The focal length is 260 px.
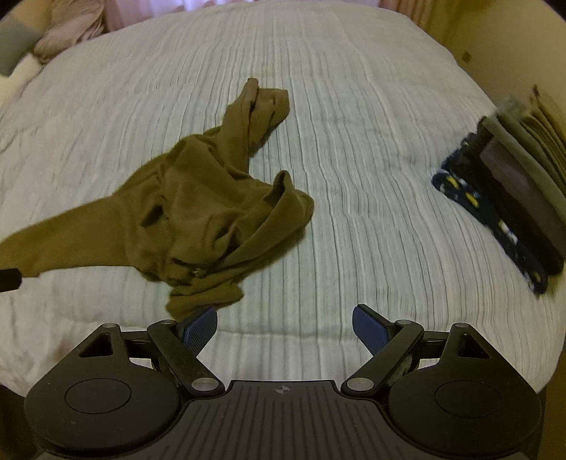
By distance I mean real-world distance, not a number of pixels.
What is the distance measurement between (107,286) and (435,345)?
0.418 metres

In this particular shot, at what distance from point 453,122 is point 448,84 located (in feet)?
0.707

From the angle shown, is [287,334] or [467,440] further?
[287,334]

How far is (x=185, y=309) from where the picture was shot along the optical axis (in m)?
0.318

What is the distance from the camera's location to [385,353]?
0.239 feet

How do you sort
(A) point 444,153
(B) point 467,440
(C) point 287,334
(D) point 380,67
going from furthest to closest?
1. (D) point 380,67
2. (A) point 444,153
3. (C) point 287,334
4. (B) point 467,440

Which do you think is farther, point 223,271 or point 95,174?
point 95,174

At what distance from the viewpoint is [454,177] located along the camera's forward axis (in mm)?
379

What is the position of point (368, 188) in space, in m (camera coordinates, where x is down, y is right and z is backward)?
(-0.097, 0.143, -0.400)

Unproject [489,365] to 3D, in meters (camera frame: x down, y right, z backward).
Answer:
(0.034, 0.063, -0.055)

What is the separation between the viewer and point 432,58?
1.985 ft

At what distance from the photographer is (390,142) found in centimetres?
44.4

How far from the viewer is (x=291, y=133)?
46.1 centimetres

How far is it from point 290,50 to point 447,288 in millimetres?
726

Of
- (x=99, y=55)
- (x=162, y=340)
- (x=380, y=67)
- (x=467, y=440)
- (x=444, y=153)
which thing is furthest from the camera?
(x=99, y=55)

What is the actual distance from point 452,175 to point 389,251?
7.92 inches

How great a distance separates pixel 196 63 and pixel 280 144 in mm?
469

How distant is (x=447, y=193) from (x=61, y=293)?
2.252 ft

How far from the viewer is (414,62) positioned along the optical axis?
0.580m

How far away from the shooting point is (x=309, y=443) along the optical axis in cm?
4.1

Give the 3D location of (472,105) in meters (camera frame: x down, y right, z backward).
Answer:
(-0.387, 0.523, -0.497)

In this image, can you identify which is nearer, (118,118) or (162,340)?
(162,340)

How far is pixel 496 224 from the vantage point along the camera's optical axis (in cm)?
33.4
